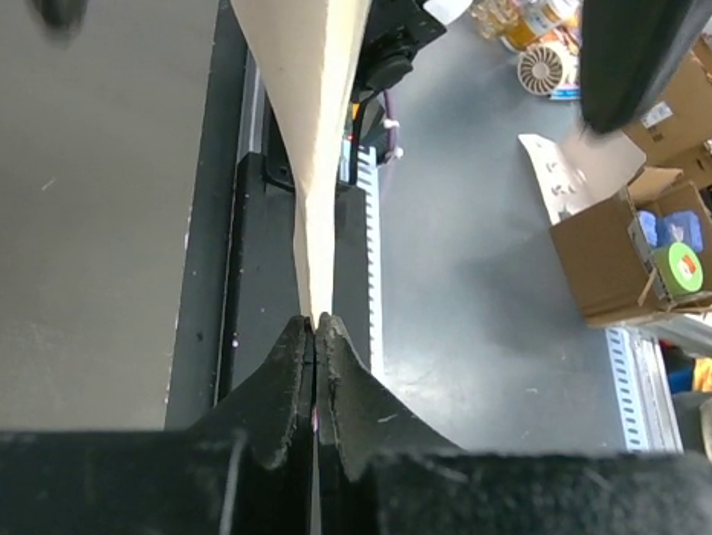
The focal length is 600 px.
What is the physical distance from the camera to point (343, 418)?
85mm

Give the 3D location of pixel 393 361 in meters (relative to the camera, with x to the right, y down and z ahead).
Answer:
(0.029, 0.073, 0.472)

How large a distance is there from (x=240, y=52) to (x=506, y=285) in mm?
334

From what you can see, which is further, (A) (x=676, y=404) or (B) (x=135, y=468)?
(A) (x=676, y=404)

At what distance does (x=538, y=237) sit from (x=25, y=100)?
0.521 metres

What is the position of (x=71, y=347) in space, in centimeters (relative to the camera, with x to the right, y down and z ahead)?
(-15.9, 4.5, 32.2)

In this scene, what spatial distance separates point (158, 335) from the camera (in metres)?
0.357

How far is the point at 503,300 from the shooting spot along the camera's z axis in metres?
0.591

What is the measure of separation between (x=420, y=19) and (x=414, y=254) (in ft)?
0.684

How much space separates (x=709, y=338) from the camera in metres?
0.807

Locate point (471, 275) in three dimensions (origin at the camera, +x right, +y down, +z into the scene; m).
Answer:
(0.108, 0.008, 0.572)

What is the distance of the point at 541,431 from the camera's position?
0.559 metres

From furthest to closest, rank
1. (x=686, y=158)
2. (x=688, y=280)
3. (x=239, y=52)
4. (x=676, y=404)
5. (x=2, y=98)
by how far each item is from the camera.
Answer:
(x=686, y=158) > (x=676, y=404) > (x=688, y=280) > (x=239, y=52) > (x=2, y=98)

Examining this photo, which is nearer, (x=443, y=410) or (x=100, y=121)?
(x=100, y=121)

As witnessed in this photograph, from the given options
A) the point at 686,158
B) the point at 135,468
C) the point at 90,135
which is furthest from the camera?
the point at 686,158

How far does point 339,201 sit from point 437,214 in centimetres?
12.6

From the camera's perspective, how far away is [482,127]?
681 mm

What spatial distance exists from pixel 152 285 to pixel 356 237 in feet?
0.589

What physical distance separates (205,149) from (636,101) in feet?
1.257

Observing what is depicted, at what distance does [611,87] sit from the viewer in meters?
0.093

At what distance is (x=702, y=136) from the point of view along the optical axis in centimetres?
306.7

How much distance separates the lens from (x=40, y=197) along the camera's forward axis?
336 mm

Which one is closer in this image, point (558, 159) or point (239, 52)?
point (239, 52)
